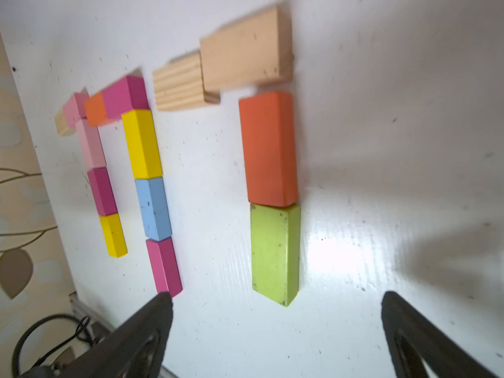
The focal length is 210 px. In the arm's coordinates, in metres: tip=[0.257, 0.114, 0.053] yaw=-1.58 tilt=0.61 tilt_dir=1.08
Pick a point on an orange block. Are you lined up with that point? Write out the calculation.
Orange block: pixel (269, 146)
Spot straight below the gripper: (316, 256)
Gap right in the picture: about -0.024 m
Gap up in the picture: about 0.065 m
Picture right, in the arm's axes = (cos(yaw), sin(yaw)) = (cos(-1.58), sin(-1.58)) = (-0.009, -1.000)
Picture up, in the arm's axes = (-sin(yaw), cos(yaw)) = (1.000, -0.009)
Move = gap right * picture right + gap up * picture up = -0.024 * (-0.009, -1.000) + 0.065 * (1.000, -0.009) = (0.065, 0.023) m
Target = tip + move = (0.257, 0.114) + (0.065, 0.023) = (0.322, 0.137) m
Length of the move = sqrt(0.065^2 + 0.023^2) = 0.069 m
Lined up (within 0.02 m)? 0.069 >= 0.02, so no
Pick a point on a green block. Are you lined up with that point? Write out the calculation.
Green block: pixel (274, 252)
Spot straight below the gripper: (316, 256)
Gap right in the picture: about -0.022 m
Gap up in the picture: about 0.003 m
Picture right, in the arm's axes = (cos(yaw), sin(yaw)) = (cos(-1.58), sin(-1.58)) = (-0.009, -1.000)
Picture up, in the arm's axes = (-sin(yaw), cos(yaw)) = (1.000, -0.009)
Move = gap right * picture right + gap up * picture up = -0.022 * (-0.009, -1.000) + 0.003 * (1.000, -0.009) = (0.003, 0.022) m
Target = tip + move = (0.257, 0.114) + (0.003, 0.022) = (0.260, 0.136) m
Length of the move = sqrt(0.003^2 + 0.022^2) = 0.022 m
Lined up (within 0.02 m)? 0.022 >= 0.02, so no
